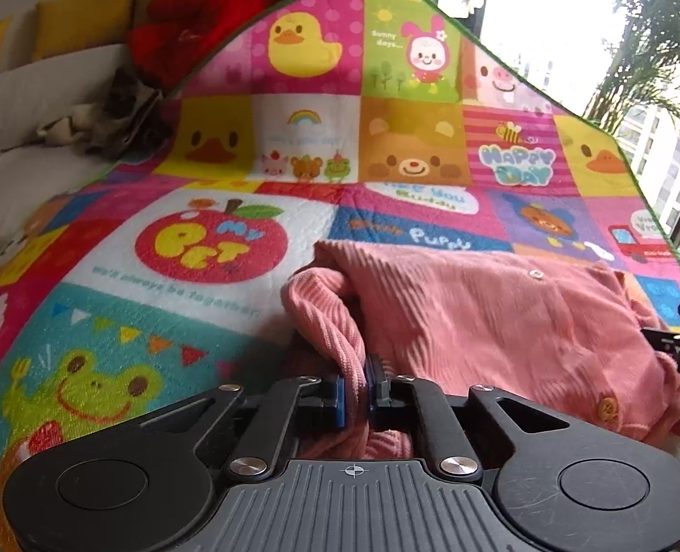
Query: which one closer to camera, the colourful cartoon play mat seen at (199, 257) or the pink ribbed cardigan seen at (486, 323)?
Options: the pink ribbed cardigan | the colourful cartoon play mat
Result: the pink ribbed cardigan
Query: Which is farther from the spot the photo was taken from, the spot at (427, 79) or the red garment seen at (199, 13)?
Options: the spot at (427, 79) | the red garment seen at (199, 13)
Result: the red garment seen at (199, 13)
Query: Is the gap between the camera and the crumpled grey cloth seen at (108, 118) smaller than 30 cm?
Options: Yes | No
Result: No
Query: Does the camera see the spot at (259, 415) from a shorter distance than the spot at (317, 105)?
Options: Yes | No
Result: Yes
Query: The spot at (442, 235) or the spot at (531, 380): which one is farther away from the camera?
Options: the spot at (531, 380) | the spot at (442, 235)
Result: the spot at (442, 235)
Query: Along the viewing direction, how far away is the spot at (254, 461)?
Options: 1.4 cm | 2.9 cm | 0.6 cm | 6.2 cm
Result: 6.2 cm
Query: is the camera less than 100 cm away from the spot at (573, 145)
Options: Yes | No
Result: Yes
